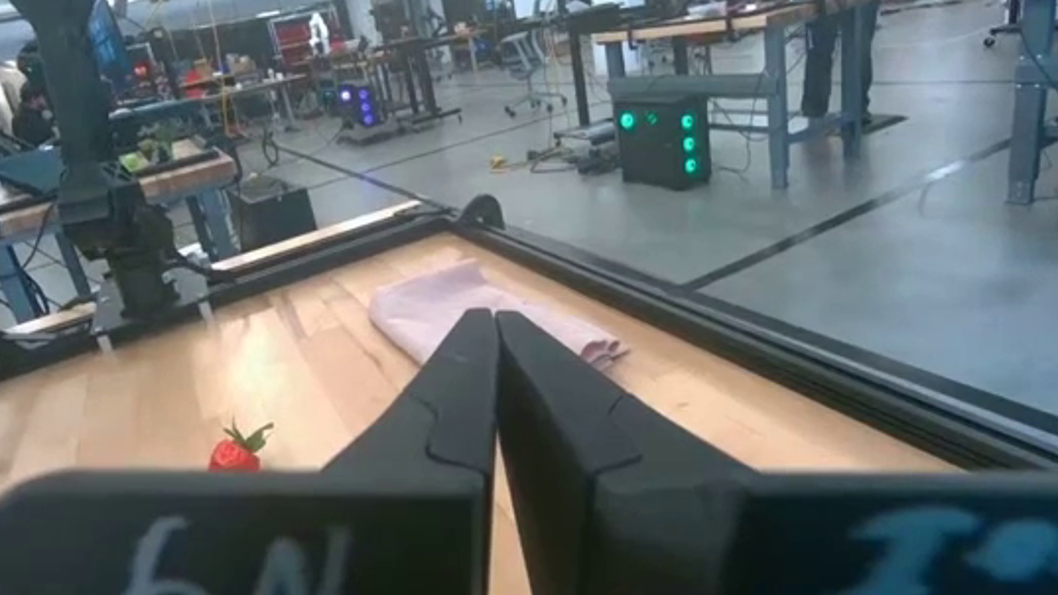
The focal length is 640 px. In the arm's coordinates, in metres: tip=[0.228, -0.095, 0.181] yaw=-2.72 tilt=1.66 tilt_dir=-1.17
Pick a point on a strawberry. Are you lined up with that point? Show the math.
Strawberry: at (235, 452)
Going straight down, the gripper lands: below the picture
Offset right in the picture ~ -0.177 m
Offset up in the picture ~ 0.260 m
Picture right, in the arm's axes = (cos(yaw), sin(yaw)) = (cos(-2.72), sin(-2.72)) = (-0.912, -0.409)
Picture up, in the arm's axes = (-sin(yaw), cos(yaw)) = (0.409, -0.912)
Move = offset right * picture right + offset up * picture up = -0.177 * (-0.912, -0.409) + 0.260 * (0.409, -0.912) = (0.268, -0.165) m
New position = tip + move = (0.228, -0.095) + (0.268, -0.165) = (0.496, -0.260) m
Length of the move = sqrt(0.268**2 + (-0.165)**2) = 0.315 m
Lined up (within 0.02 m)? 0.315 >= 0.02, so no
